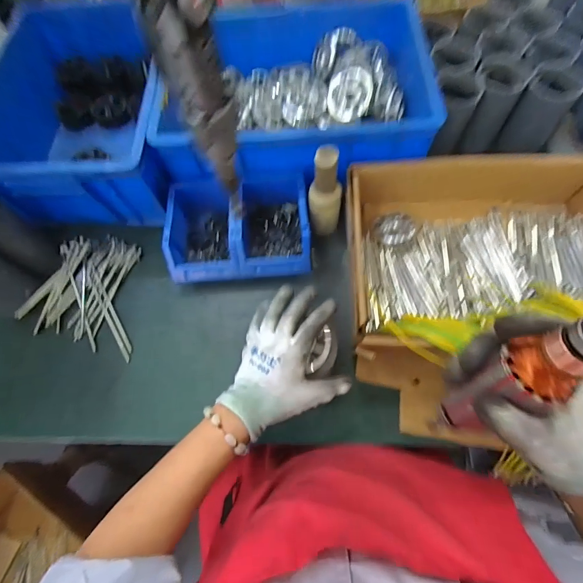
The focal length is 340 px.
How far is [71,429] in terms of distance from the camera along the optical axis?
48.9 cm

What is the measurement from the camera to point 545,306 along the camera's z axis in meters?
0.420

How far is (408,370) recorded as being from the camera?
0.448 m

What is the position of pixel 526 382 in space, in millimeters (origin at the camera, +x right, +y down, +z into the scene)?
(148, 58, 213)

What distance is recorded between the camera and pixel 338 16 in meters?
0.677

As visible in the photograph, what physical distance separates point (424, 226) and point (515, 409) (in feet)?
1.194

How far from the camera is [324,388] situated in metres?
0.372

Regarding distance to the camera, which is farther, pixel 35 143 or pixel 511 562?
pixel 35 143

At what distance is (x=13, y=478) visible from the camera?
646 millimetres

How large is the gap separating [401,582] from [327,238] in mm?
455

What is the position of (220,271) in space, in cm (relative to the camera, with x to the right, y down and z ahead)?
(-11.1, -3.1, 52.4)

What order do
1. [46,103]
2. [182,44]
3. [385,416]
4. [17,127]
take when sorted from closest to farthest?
[182,44] → [385,416] → [17,127] → [46,103]

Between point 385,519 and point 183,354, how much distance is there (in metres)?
0.349

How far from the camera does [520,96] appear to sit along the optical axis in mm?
512

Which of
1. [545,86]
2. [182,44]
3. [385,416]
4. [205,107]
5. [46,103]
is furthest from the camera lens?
[46,103]

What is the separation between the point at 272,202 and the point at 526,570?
519 millimetres

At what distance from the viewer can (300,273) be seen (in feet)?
1.673

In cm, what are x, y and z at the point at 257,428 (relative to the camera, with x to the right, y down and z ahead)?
(-3.5, 14.1, 34.7)

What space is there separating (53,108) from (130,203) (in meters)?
0.321

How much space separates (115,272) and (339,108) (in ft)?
1.529

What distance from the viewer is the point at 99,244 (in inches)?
22.47

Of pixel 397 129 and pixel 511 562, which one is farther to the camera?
pixel 397 129

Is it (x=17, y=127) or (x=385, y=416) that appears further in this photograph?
(x=17, y=127)
